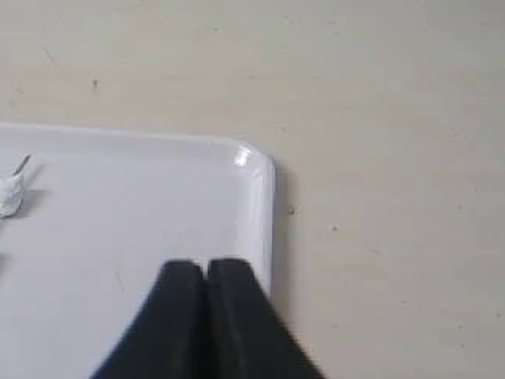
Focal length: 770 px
Input: Does hugging the left side of the frame give less or more clearance from the tray at pixel (134, 222) than hugging the right side?
Output: Less
Input: If the tray at pixel (134, 222) were pushed sideways toward the image's nearest edge, would it go left or right?
Output: Left
